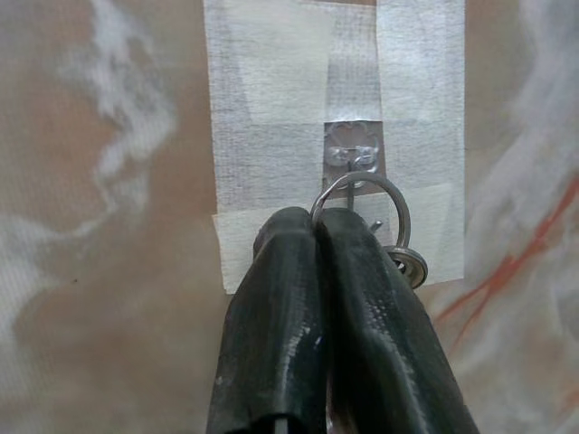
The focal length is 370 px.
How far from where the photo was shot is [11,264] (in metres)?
0.09

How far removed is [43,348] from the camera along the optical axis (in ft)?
0.31

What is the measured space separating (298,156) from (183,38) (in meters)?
0.04

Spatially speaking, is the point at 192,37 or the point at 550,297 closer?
the point at 192,37

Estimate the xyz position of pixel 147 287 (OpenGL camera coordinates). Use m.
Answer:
(-0.039, -0.022, -0.100)

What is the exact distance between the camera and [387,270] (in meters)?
0.07

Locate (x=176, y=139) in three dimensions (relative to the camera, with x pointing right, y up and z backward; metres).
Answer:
(-0.029, 0.018, -0.094)

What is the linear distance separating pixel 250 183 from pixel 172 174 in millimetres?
21

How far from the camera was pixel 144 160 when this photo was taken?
0.304ft

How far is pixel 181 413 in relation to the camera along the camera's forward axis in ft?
0.36

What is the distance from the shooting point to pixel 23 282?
89 mm

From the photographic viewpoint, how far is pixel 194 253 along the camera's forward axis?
0.10m

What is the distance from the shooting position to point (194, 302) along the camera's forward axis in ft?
0.34

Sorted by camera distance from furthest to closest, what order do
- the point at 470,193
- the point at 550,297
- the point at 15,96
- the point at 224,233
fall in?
the point at 550,297 → the point at 470,193 → the point at 224,233 → the point at 15,96

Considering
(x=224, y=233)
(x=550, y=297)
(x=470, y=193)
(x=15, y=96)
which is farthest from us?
(x=550, y=297)

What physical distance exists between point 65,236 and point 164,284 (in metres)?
0.03

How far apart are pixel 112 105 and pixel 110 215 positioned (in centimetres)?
2.8

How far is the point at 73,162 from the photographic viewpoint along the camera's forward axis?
87 mm

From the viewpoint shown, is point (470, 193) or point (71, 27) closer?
point (71, 27)

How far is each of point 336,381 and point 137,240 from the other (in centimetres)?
6.3

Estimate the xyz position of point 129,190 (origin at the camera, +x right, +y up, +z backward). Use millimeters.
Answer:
(-41, 5, -93)

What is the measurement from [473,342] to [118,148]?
0.490 ft
